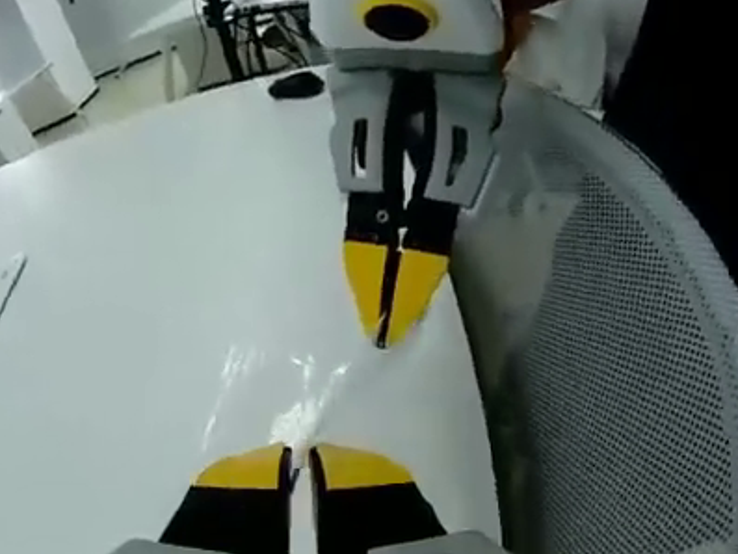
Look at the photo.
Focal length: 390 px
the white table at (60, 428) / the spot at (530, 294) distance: 0.443 meters.
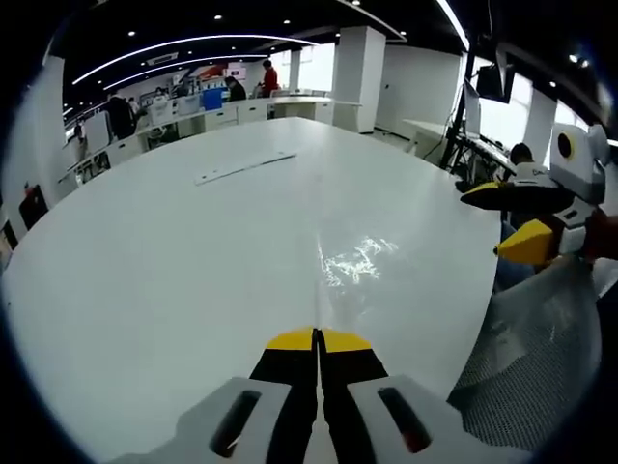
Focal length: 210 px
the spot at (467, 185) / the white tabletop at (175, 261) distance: 0.785 meters.
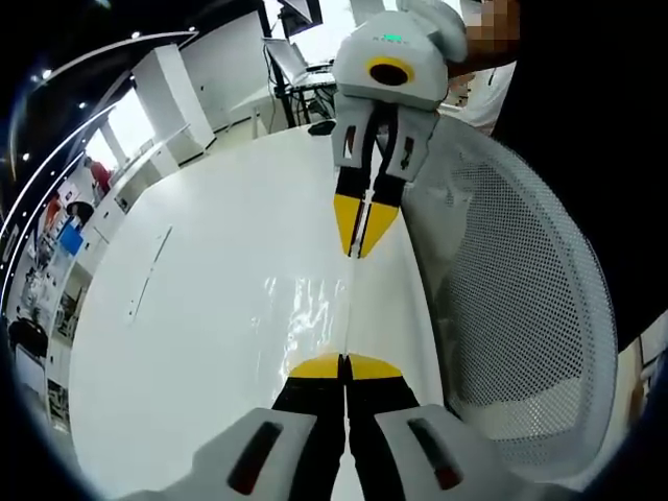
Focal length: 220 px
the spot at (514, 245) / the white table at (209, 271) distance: 0.463 meters.
